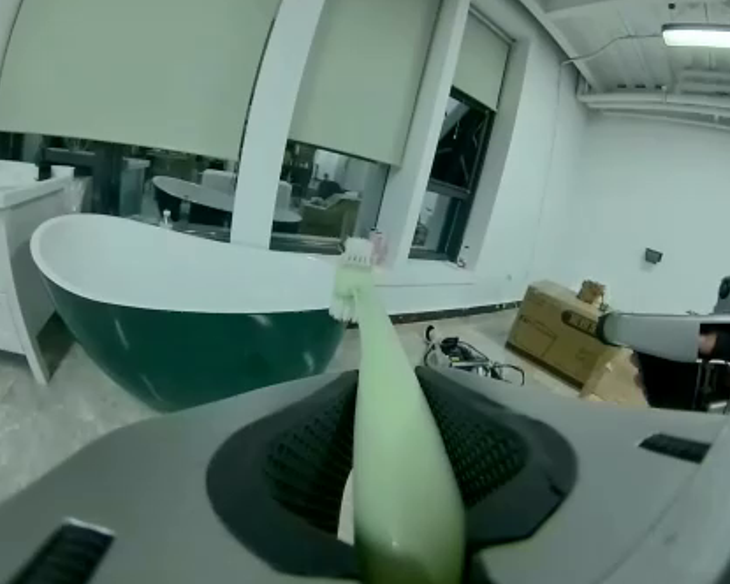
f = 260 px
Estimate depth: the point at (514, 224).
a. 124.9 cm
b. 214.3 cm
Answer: b
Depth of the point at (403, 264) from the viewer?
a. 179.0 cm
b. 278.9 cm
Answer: a
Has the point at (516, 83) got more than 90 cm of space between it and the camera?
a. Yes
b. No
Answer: a
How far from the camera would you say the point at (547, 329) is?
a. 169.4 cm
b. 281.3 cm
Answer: a
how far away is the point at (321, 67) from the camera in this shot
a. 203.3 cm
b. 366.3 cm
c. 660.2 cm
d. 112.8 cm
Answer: d
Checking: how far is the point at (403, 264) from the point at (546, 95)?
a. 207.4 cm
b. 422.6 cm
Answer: a
